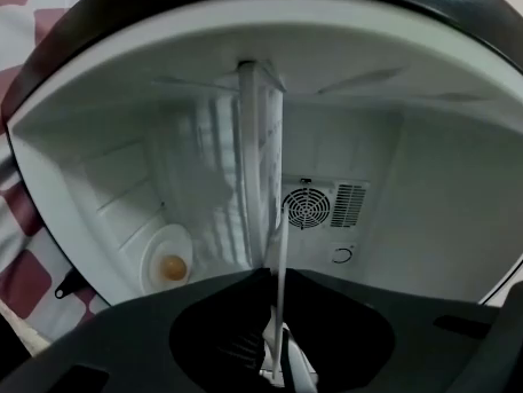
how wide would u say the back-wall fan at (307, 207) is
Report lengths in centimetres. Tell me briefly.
The physical width of the back-wall fan at (307, 207) comes out to 6.8 centimetres.
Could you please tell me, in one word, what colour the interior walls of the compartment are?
White
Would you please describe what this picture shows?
A wide-angle wrist or gripper camera looks into a pale compartment with a round vent grille on its back wall, a divider down the middle, and a small brownish round object in a white dish on the left.
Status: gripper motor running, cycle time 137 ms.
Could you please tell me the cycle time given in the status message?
The cycle time is 137 ms.
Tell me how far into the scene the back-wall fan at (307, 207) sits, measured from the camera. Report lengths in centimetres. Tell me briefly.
From the lens, the back-wall fan at (307, 207) is about 27.8 centimetres away.
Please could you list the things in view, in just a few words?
Compartment, divider panel, round vent grille, slotted vent, white dish, brownish round object, checked cloth, dark gripper
